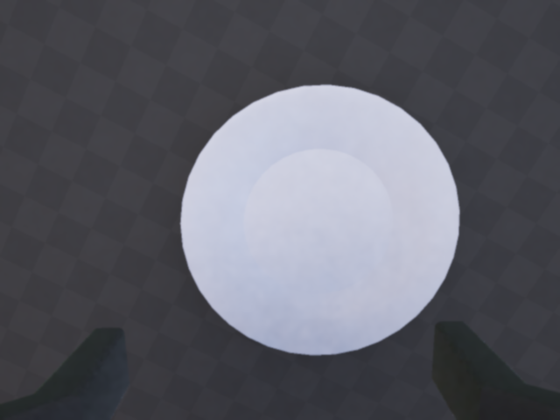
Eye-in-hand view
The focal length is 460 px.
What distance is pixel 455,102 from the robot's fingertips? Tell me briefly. About 18.3 cm from pixel 455,102.
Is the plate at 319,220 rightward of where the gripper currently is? yes
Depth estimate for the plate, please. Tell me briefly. Looks like 25.9 cm.
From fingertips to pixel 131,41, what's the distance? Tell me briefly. Close to 18.9 cm.
